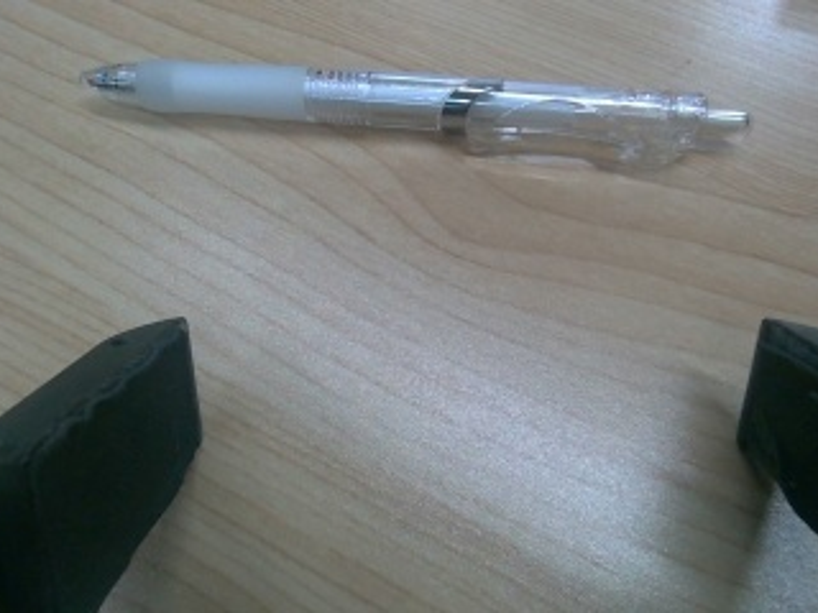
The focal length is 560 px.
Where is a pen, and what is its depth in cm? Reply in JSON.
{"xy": [627, 128], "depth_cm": 12.0}
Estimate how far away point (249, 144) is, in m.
0.13
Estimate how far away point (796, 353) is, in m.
0.07
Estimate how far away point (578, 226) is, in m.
0.12
